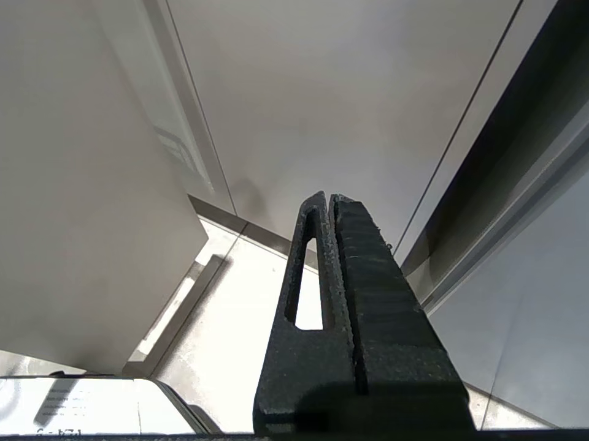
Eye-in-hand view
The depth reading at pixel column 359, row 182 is 52.1 cm.
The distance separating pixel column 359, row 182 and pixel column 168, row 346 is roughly 58.3 cm.
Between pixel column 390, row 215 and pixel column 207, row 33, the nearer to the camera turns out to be pixel column 207, row 33.
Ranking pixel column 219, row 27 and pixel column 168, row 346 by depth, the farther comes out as pixel column 168, row 346.
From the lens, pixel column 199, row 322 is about 86.7 cm away.
